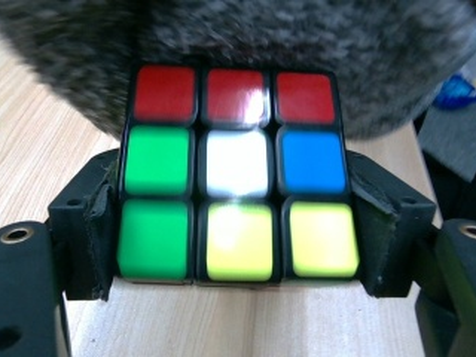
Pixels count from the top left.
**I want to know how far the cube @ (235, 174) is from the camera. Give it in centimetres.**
It's roughly 8.0 centimetres from the lens.

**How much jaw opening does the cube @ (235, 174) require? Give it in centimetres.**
1.5 centimetres or so.

